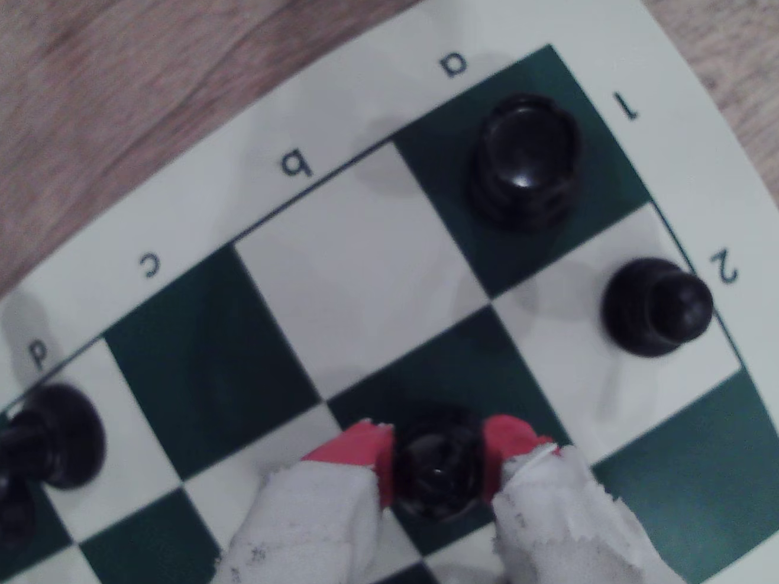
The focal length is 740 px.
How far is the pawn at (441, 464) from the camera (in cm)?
12.5
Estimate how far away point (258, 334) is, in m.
0.14
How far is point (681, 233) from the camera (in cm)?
13.5
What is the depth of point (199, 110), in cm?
14.9
